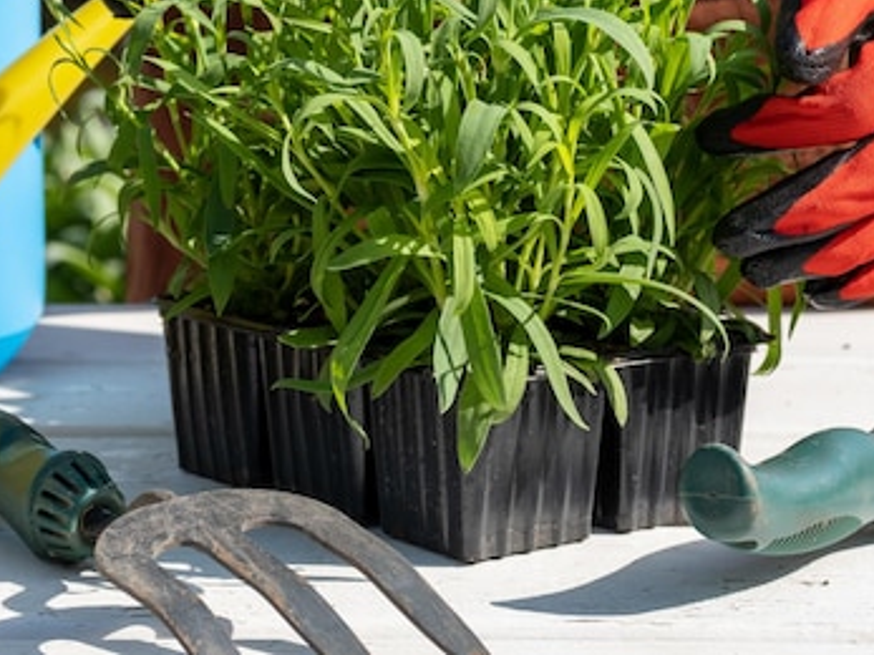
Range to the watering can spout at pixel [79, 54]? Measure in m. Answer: ~1.254 meters
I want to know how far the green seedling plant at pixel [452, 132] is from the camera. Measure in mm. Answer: ~1123 millimeters
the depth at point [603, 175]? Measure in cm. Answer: ~115.2 centimeters
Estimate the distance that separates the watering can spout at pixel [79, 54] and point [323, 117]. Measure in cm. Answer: ~13.7 centimeters
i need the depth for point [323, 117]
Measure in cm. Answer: ~114.7 centimeters
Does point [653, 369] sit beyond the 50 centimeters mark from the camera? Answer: Yes
